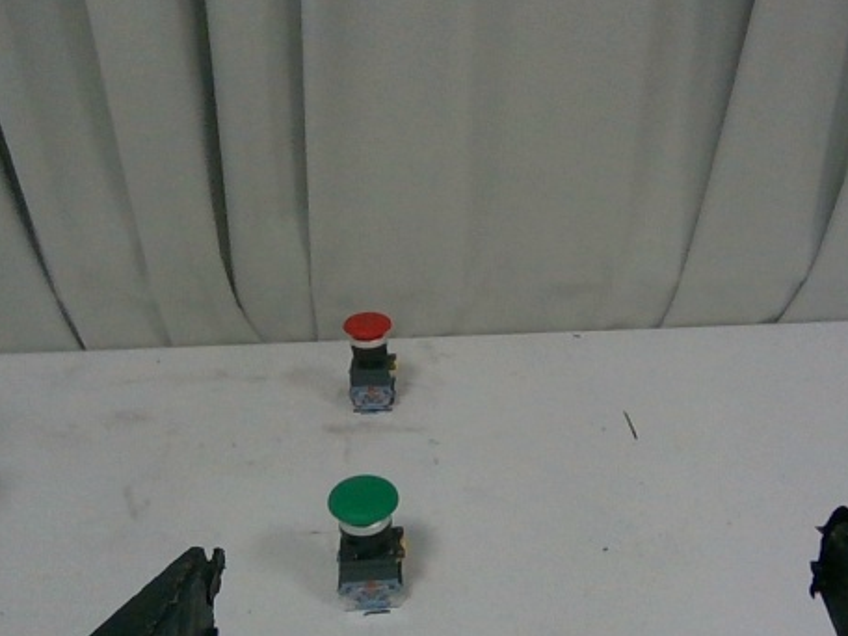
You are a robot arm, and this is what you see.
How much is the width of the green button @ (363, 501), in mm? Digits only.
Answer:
37
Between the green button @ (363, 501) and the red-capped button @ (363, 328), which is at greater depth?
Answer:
red-capped button
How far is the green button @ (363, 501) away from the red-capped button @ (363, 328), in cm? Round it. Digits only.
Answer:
20
